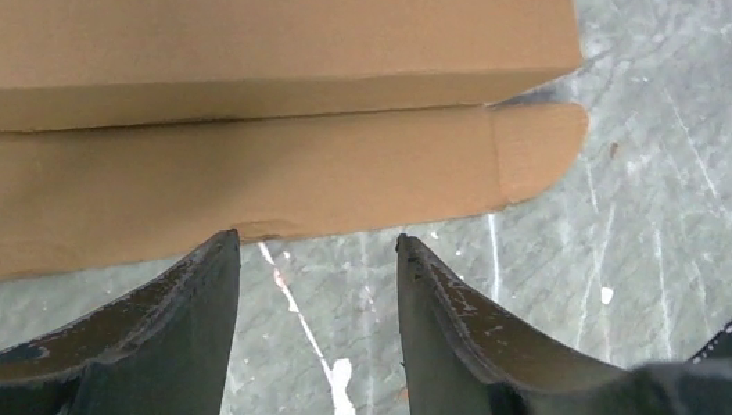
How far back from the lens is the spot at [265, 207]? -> 0.284 m
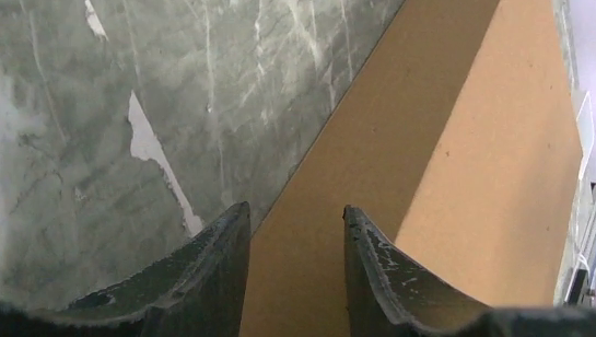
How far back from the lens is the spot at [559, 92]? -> 0.304 m
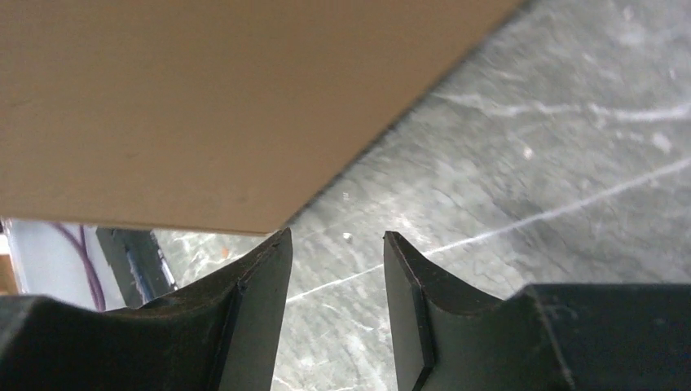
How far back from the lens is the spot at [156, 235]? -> 0.426 m
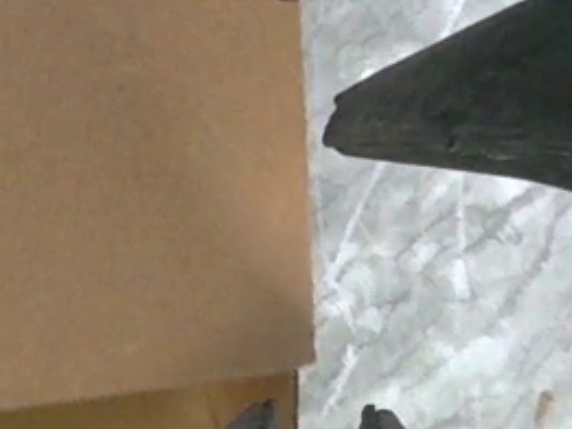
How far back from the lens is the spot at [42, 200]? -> 0.136 m
